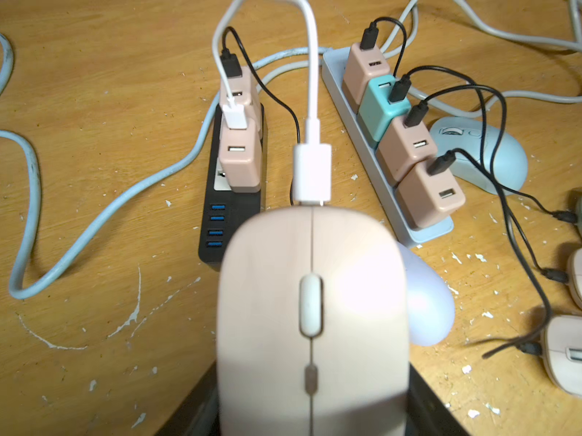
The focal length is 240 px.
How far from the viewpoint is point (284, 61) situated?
1.018ft

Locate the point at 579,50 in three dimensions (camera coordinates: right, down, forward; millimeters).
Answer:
(376, -205, 295)

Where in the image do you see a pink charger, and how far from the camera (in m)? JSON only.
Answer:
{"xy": [239, 162], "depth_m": 0.178}

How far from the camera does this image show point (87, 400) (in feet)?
0.639

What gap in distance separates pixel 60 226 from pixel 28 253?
0.096 ft

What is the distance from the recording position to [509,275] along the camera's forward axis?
21.8 centimetres

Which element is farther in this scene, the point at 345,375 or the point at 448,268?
the point at 448,268

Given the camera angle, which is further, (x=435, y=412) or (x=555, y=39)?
(x=555, y=39)

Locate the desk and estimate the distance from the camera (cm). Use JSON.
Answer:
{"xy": [80, 169], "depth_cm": 26.2}

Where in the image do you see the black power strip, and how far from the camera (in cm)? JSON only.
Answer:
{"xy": [230, 214], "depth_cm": 20.9}

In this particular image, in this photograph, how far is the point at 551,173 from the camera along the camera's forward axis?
0.253m

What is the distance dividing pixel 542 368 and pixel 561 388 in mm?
18

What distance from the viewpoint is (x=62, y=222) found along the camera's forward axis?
243 millimetres

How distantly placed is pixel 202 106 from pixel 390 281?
0.289 metres

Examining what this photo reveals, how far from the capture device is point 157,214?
0.802 feet

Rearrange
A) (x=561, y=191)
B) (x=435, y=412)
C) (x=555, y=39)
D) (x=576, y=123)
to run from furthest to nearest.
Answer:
1. (x=555, y=39)
2. (x=576, y=123)
3. (x=561, y=191)
4. (x=435, y=412)

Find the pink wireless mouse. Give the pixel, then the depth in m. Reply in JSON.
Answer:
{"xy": [312, 320], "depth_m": 0.065}

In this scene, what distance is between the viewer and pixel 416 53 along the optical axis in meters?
0.314

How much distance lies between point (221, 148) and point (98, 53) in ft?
0.875

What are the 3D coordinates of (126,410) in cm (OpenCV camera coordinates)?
(-12.4, 13.6, 19.2)

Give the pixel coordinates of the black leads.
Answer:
(505, 115)

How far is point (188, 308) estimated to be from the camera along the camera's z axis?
0.706 feet

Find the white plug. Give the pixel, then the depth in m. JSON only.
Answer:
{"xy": [312, 173], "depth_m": 0.087}
